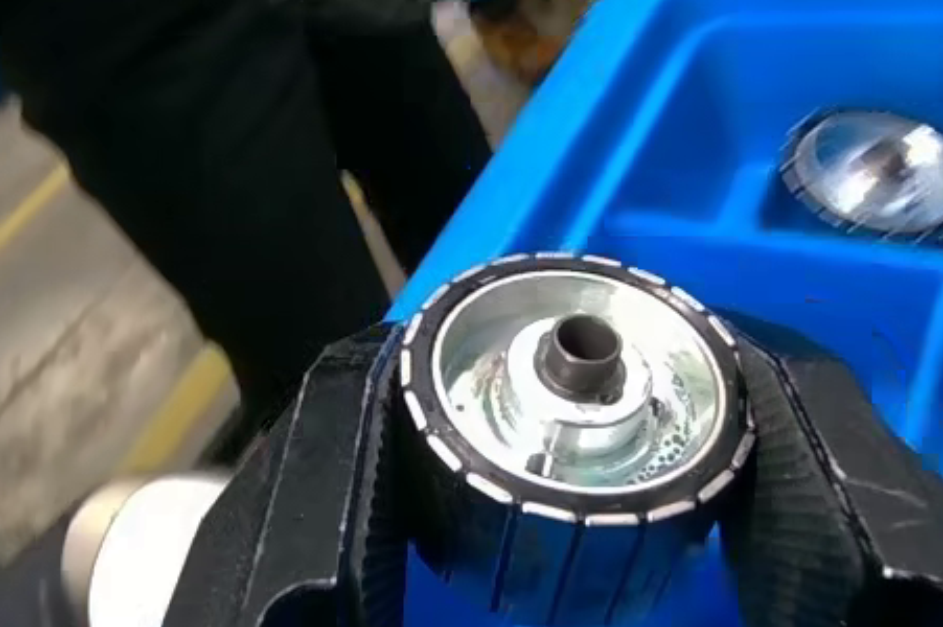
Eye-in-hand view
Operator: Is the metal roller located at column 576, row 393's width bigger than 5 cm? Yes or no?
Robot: No.
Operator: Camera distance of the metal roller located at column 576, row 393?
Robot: ~7.5 cm.
